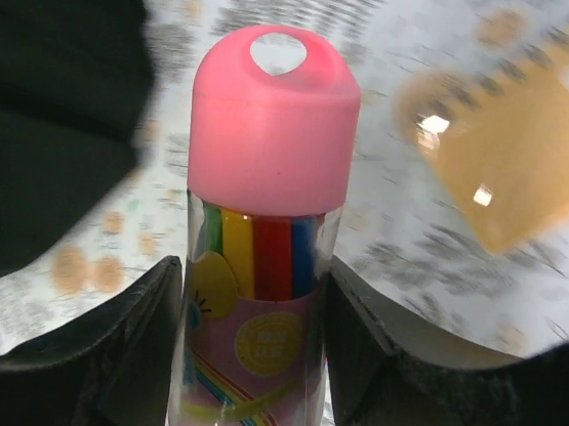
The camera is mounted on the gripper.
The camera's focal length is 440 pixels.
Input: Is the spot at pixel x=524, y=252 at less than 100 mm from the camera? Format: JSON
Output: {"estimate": false}
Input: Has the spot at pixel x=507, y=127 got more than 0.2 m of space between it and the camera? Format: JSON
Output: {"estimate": true}
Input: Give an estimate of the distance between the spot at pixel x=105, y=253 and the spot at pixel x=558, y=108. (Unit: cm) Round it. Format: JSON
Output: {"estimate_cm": 31}
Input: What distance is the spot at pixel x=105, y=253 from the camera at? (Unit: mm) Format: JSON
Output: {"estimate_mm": 332}
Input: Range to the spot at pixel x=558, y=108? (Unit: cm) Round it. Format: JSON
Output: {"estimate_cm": 23}
